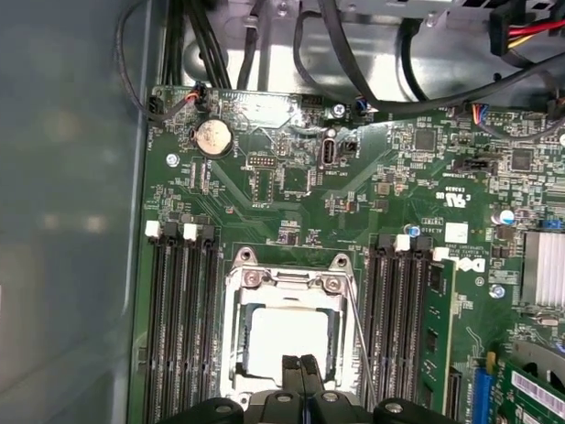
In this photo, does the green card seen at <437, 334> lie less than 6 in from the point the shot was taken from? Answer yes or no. No.
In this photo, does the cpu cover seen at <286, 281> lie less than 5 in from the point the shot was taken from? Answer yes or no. No.
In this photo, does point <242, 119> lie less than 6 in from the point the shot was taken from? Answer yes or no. No.
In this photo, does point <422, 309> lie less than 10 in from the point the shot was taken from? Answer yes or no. Yes.
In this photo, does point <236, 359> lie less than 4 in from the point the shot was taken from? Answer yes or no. No.
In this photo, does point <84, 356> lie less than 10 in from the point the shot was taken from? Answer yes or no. Yes.
